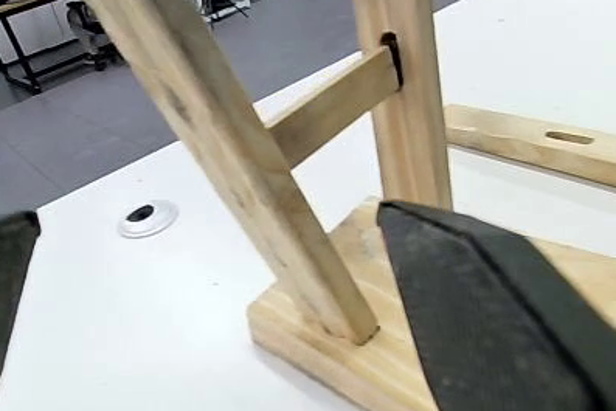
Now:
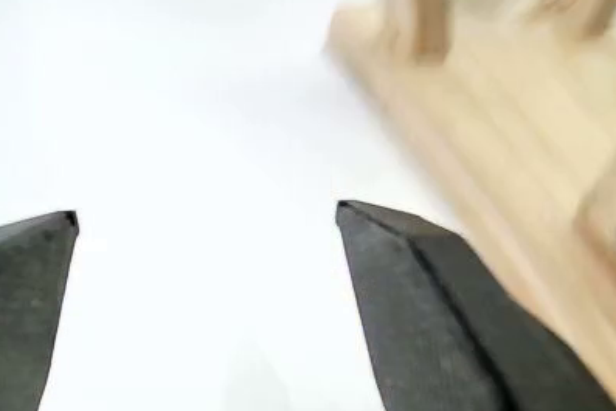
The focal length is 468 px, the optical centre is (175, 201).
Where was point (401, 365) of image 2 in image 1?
on the gripper
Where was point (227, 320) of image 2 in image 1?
out of view
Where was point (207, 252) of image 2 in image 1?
out of view
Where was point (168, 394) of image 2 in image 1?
out of view
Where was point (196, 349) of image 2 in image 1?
out of view
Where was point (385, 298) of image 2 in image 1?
on the gripper
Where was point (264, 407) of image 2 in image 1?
out of view
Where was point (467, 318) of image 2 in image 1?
on the gripper
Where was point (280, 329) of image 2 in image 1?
out of view
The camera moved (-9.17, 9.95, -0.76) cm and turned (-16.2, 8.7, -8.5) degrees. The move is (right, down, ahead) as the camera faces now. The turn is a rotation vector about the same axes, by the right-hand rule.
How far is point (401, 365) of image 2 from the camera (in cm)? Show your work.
Same point in image 1: it moves with the camera, so can't triangulate
Depth by eye ≈ 7.3 cm
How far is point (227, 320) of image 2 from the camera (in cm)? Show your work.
Same point in image 1: out of view, so can't triangulate
Depth by eye ≈ 18.5 cm
